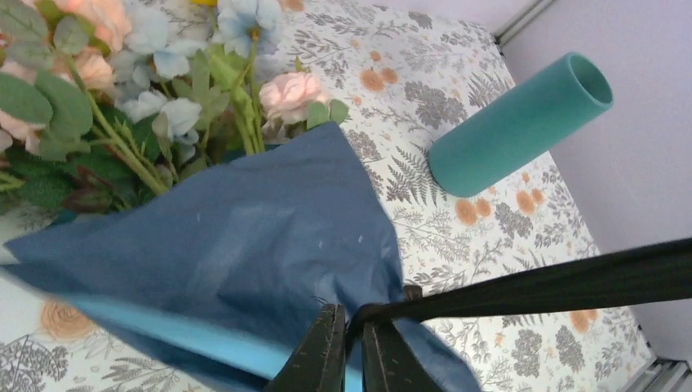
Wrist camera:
Is the teal vase located at (543, 109) small enough across to fit a 20cm opening? Return JSON.
=> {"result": true}
